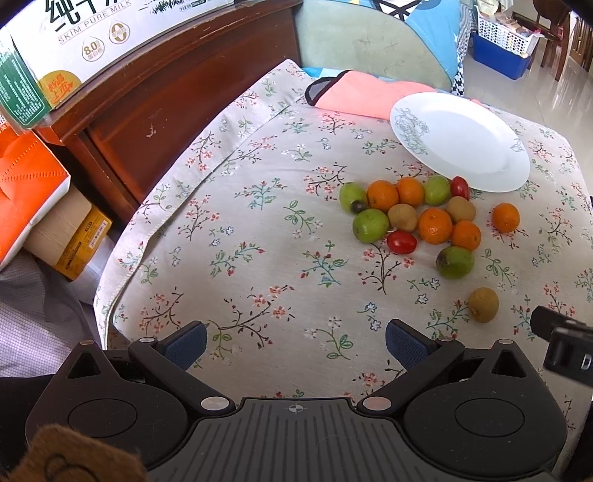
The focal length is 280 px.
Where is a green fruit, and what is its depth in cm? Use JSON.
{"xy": [371, 223], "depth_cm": 23.0}
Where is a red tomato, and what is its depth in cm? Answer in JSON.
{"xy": [400, 241], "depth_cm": 22.7}
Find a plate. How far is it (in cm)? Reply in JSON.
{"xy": [449, 132], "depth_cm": 30.5}
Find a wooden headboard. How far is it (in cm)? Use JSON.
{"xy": [126, 126], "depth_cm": 24.5}
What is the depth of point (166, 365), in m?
0.076
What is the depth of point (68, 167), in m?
0.275
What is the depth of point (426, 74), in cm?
39.2
